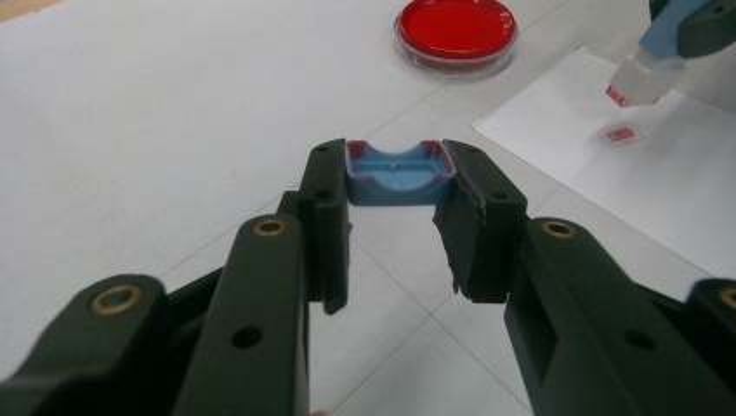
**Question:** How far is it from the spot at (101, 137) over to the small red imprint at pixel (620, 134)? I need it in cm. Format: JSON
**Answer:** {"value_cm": 29.0}

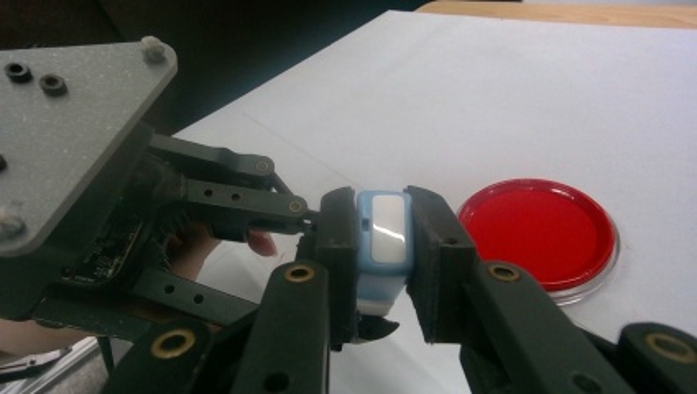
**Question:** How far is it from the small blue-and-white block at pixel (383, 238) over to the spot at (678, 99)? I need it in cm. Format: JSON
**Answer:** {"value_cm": 28.2}

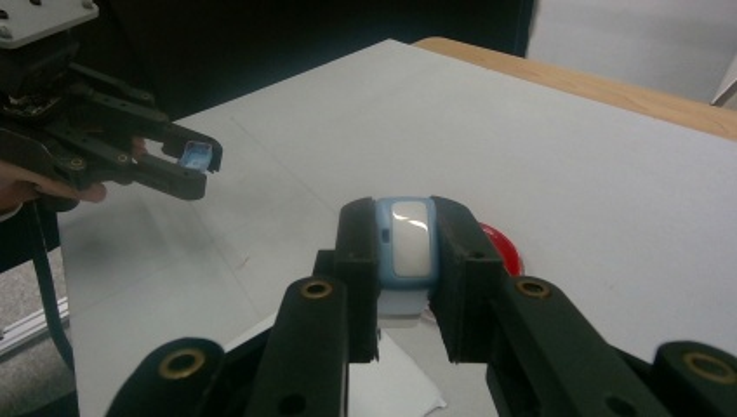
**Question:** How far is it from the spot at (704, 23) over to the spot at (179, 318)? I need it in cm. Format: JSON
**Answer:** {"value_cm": 177.0}

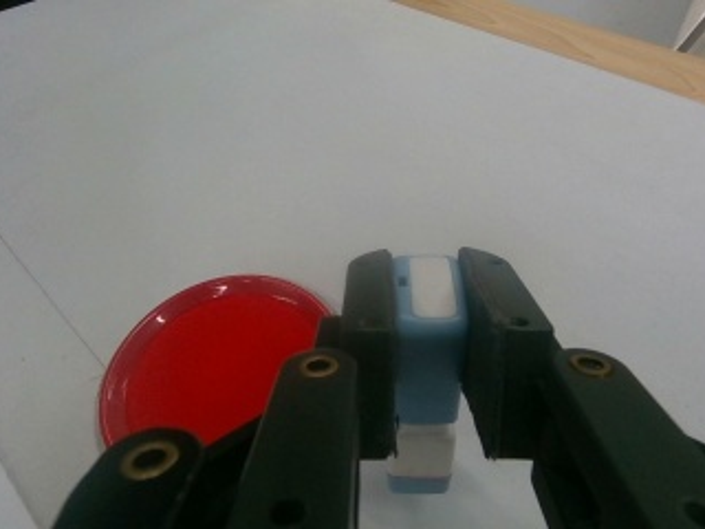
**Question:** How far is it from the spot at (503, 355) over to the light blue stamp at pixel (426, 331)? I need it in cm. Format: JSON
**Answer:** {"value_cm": 1.7}

